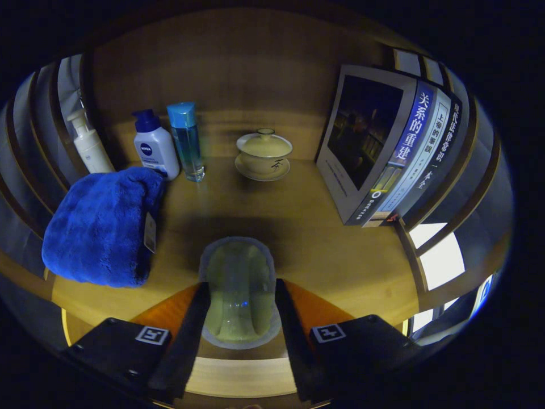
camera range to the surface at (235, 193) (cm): 26
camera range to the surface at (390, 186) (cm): 18
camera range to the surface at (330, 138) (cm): 27
